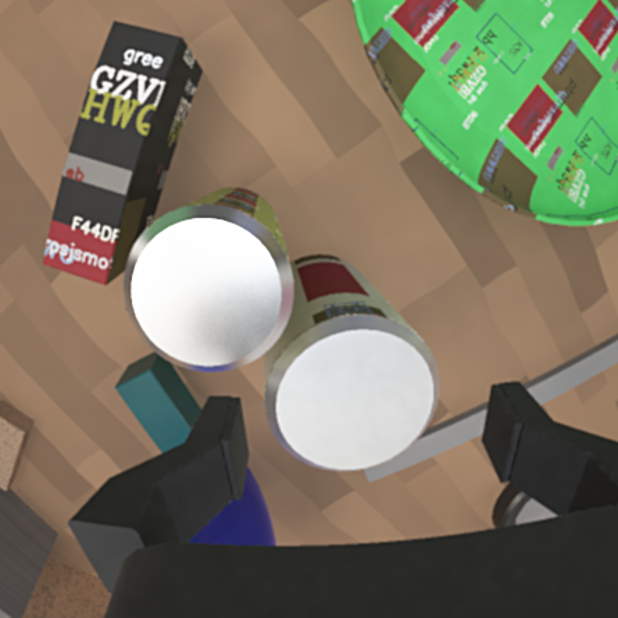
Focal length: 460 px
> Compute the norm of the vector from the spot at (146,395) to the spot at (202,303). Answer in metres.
0.140
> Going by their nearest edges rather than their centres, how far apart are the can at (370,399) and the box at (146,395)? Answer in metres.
0.065
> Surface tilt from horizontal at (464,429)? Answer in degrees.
0
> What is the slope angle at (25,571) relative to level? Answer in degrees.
90
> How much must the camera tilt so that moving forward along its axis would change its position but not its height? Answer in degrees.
72
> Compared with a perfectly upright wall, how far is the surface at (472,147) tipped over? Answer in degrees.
65
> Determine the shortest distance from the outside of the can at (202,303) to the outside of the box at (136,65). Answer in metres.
0.021
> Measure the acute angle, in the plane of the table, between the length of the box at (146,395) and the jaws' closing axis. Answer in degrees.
66
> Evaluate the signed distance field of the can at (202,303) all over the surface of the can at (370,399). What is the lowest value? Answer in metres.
0.007
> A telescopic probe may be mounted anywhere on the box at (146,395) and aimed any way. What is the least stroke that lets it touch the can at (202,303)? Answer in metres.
0.058
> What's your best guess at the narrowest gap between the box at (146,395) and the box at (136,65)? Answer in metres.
0.058
